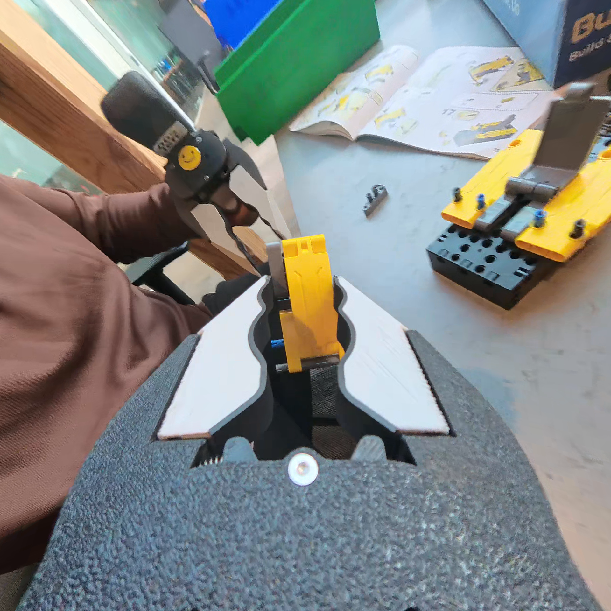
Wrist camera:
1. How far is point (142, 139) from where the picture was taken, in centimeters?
22.4 cm
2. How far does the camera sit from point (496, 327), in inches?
6.0 in
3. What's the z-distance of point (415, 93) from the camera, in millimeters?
281 mm
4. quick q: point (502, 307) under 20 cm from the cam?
Yes
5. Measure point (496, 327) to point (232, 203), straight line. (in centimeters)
28.1 cm
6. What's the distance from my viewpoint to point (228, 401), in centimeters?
6.9 cm
